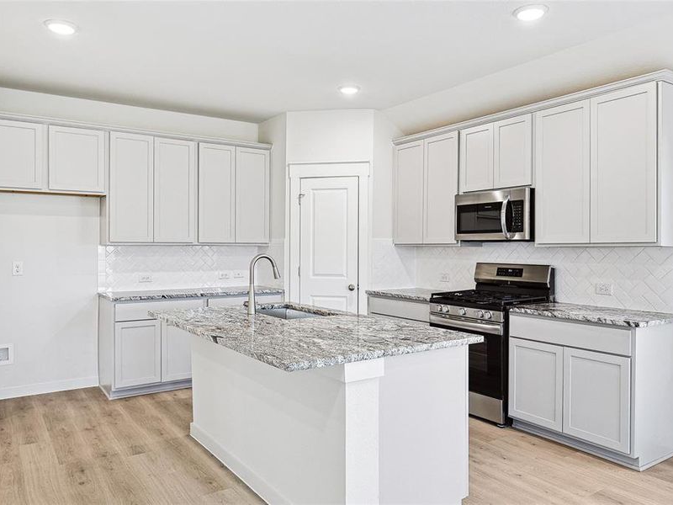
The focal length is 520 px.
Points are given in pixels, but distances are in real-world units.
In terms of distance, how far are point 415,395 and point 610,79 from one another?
103 inches

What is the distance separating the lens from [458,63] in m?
3.92

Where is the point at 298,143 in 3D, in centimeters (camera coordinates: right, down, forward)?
(-38, -109, 524)

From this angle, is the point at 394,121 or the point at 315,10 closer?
the point at 315,10

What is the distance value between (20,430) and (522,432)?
351 cm

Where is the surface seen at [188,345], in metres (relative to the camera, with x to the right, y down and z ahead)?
(-1.34, 0.84, 4.74)

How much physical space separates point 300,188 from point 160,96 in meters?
1.54

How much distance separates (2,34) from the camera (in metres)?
3.36

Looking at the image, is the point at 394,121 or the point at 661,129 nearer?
the point at 661,129

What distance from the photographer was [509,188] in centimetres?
395

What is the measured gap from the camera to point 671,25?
10.5ft

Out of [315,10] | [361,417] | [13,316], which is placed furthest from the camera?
[13,316]

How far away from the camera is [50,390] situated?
4.64 meters

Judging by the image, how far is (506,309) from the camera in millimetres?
3653

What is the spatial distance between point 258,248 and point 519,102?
119 inches

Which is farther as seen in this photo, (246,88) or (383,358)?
(246,88)

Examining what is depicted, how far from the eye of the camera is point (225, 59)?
382 centimetres

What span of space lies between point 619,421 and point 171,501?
252cm

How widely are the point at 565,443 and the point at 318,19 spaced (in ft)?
10.1

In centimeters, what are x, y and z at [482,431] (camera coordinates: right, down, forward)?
(102, 125, 365)

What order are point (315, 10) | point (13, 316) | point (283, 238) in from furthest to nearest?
point (283, 238) > point (13, 316) > point (315, 10)

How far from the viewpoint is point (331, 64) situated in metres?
3.91

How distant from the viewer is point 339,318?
9.57ft
